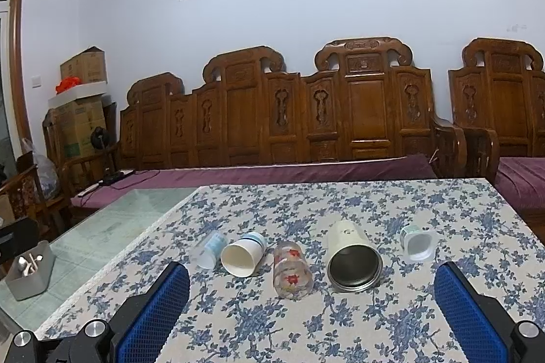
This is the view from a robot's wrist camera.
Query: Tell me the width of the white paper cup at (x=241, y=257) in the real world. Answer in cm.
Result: Around 6.5cm
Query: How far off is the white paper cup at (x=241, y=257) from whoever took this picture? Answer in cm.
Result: Around 53.7cm
